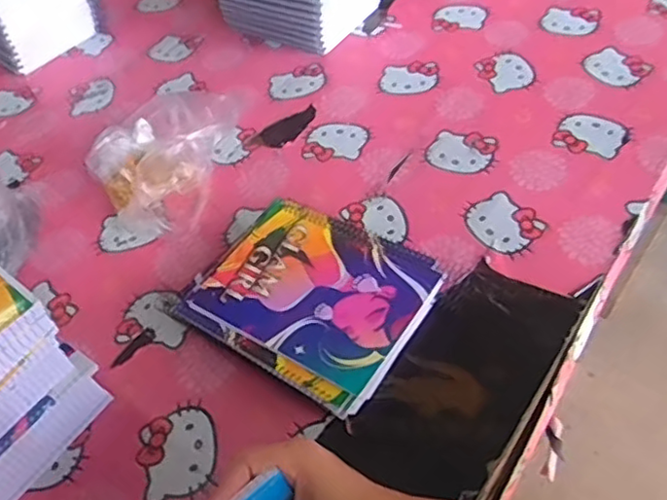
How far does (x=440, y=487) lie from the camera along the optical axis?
54.2 centimetres

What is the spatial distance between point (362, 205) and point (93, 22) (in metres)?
0.64

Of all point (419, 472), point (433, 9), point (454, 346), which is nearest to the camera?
point (419, 472)

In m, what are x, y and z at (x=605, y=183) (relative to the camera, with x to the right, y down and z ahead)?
(0.308, -0.075, 0.726)

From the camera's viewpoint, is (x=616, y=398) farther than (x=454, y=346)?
Yes

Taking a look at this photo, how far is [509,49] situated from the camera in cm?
92.6

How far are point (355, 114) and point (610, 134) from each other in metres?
0.32

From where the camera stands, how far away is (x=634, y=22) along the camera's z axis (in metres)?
0.94

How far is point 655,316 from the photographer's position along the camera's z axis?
5.630ft

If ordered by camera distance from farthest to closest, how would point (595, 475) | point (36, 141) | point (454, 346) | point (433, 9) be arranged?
point (595, 475)
point (433, 9)
point (36, 141)
point (454, 346)

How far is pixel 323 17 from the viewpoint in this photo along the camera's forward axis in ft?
3.02

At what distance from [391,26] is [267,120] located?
27.0cm

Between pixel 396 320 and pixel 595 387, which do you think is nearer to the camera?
pixel 396 320

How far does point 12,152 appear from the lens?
89.4 centimetres

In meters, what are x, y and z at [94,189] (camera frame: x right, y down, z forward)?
(-0.307, -0.078, 0.824)

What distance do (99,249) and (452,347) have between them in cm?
42.4

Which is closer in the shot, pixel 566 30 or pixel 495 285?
pixel 495 285

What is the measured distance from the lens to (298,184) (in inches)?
31.04

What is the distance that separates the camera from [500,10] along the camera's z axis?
997 mm

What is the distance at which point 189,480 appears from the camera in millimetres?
560

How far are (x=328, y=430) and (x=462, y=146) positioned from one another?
0.40 meters

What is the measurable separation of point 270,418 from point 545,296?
29.7cm

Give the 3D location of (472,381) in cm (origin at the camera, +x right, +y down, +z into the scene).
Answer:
(12.8, 12.2, 59.2)
